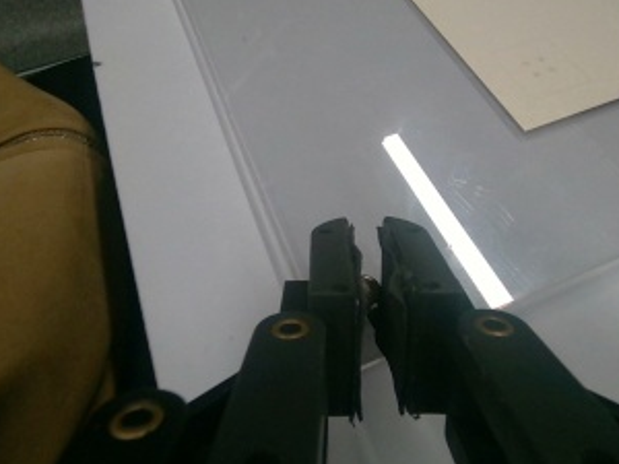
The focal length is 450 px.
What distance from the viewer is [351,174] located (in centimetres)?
16.8

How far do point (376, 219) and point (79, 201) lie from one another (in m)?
0.127

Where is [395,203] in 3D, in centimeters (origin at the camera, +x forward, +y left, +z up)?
(16.0, -3.1, 1.0)

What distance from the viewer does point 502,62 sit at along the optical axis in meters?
0.185

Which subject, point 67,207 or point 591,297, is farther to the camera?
point 67,207

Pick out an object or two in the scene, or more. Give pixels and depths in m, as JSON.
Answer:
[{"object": "paper", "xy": [595, 29], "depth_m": 0.191}]

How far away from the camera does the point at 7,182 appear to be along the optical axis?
189 mm

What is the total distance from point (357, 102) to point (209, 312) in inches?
4.10

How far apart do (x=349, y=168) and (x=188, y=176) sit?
0.059 meters

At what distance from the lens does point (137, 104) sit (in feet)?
0.572

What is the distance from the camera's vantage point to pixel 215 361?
11.8cm

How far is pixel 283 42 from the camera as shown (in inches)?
7.90

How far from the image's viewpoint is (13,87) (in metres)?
0.231

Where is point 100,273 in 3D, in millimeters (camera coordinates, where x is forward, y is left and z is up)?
(183, 84, -17)

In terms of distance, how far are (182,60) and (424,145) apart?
4.15 inches

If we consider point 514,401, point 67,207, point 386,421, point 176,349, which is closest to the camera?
point 514,401

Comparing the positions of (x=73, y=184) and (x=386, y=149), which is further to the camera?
(x=73, y=184)

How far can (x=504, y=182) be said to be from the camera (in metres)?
0.158
